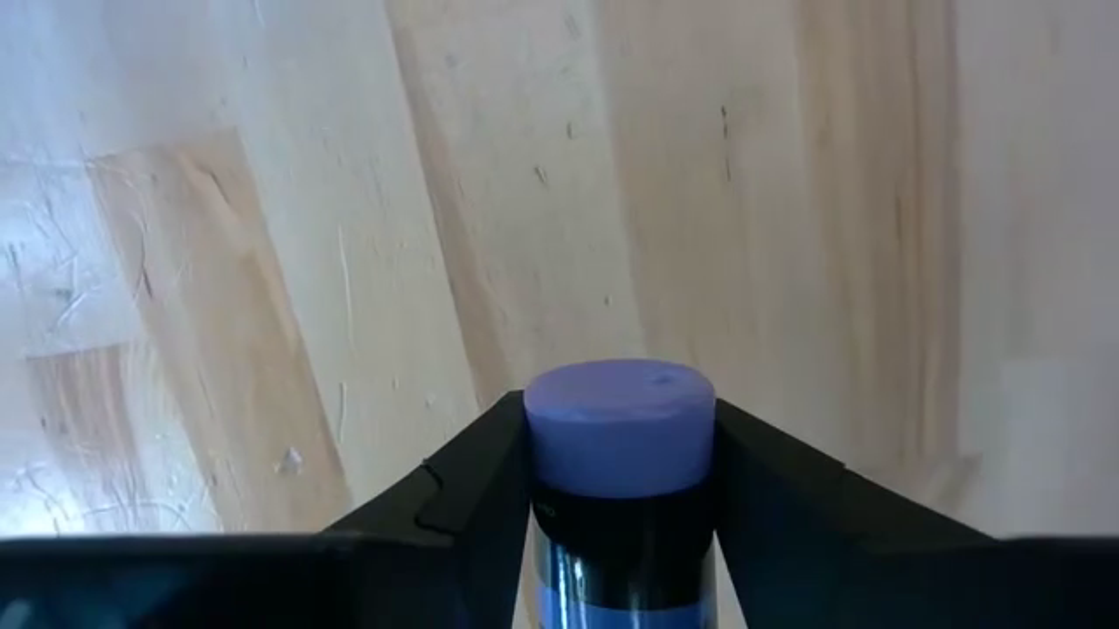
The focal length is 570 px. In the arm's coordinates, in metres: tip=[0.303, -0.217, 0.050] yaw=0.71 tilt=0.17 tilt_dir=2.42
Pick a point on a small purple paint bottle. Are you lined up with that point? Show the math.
Small purple paint bottle: at (619, 411)
Where the gripper would land: (616, 418)
Gap right in the image: about -0.001 m
Gap up in the image: about 0.010 m
Image right, in the arm's axes = (cos(yaw), sin(yaw)) = (cos(0.71), sin(0.71)) = (0.758, 0.652)
Image up, in the arm's axes = (-sin(yaw), cos(yaw)) = (-0.652, 0.758)
Move = gap right * image right + gap up * image up = -0.001 * (0.758, 0.652) + 0.010 * (-0.652, 0.758) = (-0.007, 0.007) m
Target = tip + move = (0.303, -0.217) + (-0.007, 0.007) = (0.296, -0.210) m
Distance to move = sqrt((-0.007)^2 + 0.007^2) = 0.010 m
Lined up (within 0.02 m)? 0.010 < 0.02, so yes
